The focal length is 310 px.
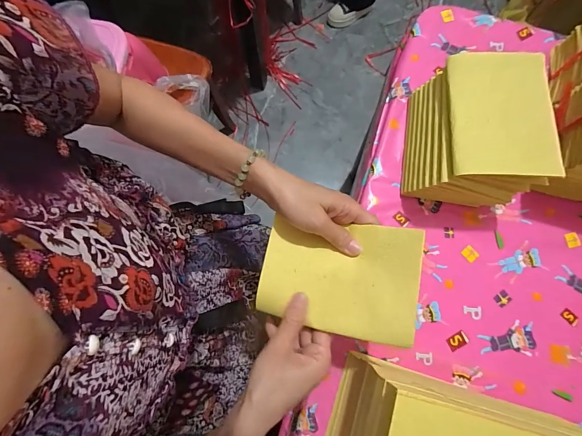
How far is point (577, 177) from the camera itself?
38.4 centimetres

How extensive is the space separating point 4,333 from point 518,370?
53.6cm

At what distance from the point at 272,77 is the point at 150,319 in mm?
1259

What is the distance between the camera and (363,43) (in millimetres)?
1338

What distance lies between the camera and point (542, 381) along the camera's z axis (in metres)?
0.409

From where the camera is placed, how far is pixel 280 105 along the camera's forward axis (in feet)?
4.298

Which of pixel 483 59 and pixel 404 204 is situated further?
pixel 404 204

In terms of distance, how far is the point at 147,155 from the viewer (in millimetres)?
687

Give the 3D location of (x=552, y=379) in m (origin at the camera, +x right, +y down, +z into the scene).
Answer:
(0.348, 0.215, 0.409)

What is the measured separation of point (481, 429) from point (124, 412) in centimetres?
29.1

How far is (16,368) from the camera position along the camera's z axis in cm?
15.8

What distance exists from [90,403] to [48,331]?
74 mm

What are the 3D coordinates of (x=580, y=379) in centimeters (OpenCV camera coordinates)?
(38.4, 21.4, 40.8)

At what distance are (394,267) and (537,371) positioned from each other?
29.1cm

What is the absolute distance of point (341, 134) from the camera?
4.198ft

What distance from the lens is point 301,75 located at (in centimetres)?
133.2

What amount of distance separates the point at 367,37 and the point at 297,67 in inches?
13.01

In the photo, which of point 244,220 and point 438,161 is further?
point 244,220

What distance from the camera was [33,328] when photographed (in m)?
0.166

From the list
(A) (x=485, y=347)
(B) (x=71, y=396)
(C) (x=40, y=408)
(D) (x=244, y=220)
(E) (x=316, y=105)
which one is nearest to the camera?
(C) (x=40, y=408)

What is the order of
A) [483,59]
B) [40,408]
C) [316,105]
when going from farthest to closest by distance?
1. [316,105]
2. [483,59]
3. [40,408]

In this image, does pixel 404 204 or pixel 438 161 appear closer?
pixel 438 161

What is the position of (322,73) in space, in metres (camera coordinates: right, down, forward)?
(0.136, -0.631, 1.338)
